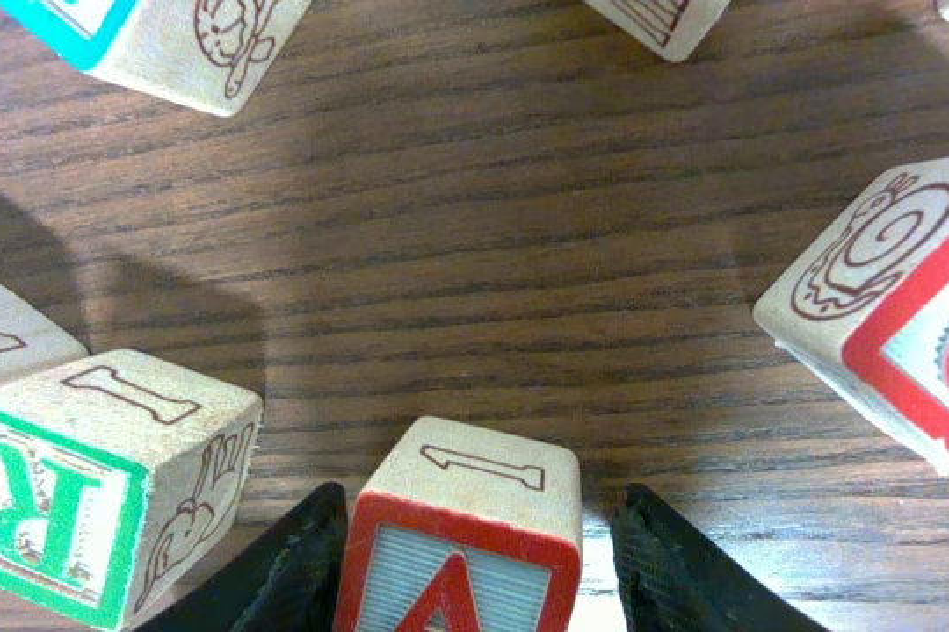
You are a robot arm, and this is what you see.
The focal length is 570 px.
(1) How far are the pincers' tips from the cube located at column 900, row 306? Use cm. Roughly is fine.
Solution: 7
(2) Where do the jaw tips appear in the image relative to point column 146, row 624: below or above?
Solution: above
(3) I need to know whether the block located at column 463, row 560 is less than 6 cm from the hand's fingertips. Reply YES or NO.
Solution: YES
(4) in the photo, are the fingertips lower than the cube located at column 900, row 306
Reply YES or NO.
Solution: YES
